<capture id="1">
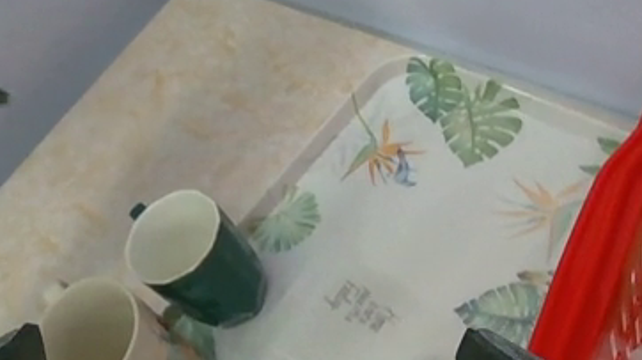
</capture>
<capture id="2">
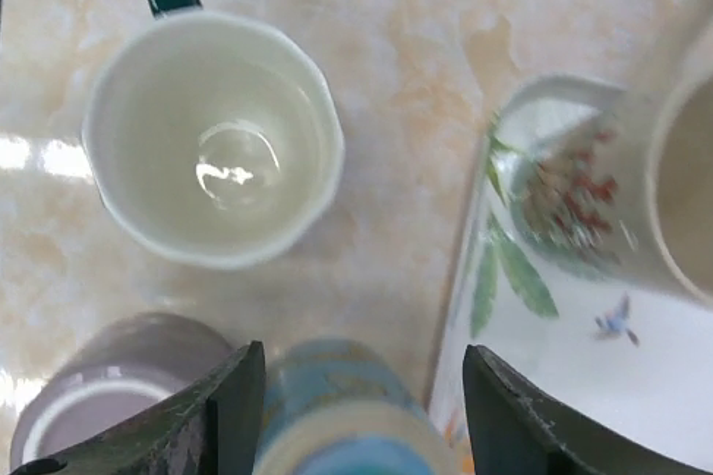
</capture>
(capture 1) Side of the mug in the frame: left.
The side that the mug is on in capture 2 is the left.
